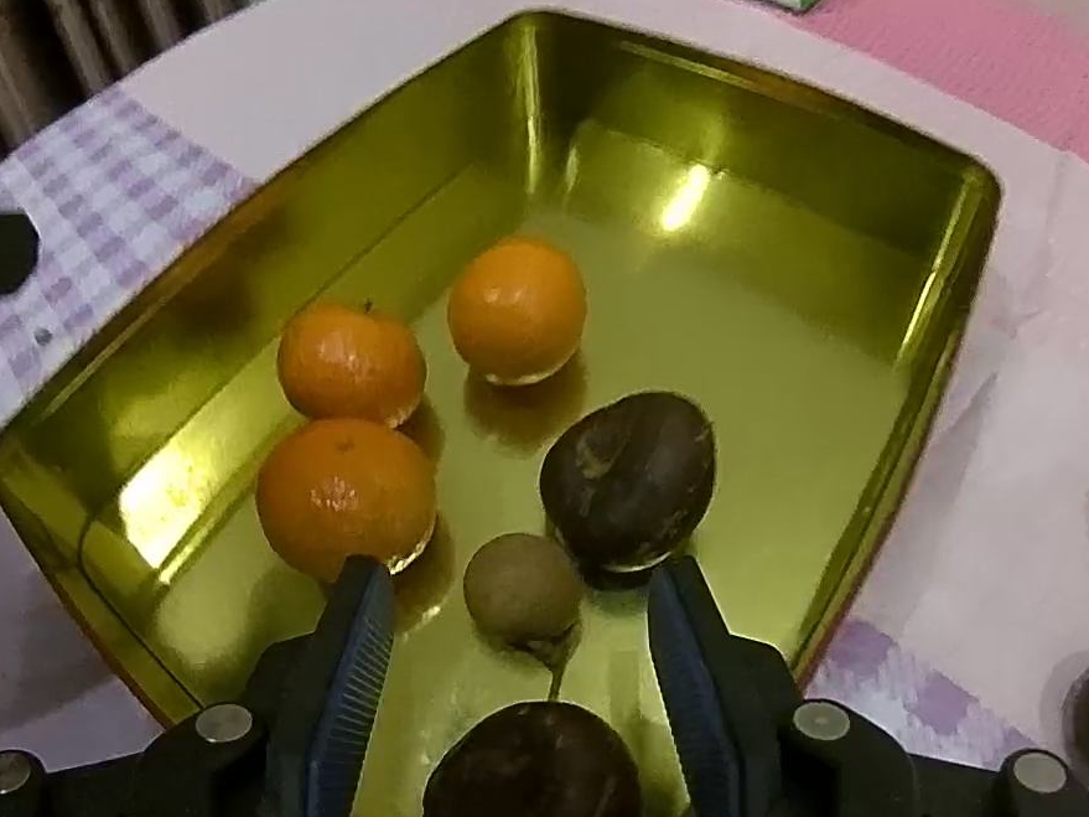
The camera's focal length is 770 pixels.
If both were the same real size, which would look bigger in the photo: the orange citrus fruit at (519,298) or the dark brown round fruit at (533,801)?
the dark brown round fruit
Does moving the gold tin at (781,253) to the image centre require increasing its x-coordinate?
no
